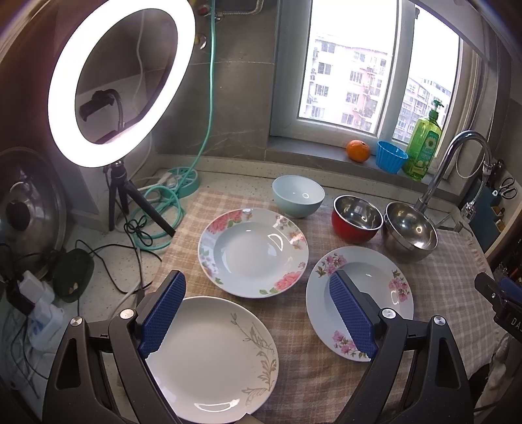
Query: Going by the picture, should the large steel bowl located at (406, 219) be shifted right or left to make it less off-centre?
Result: left
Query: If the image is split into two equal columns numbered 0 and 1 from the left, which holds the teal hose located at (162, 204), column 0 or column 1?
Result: column 0
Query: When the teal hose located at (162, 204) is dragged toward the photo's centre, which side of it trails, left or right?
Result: left
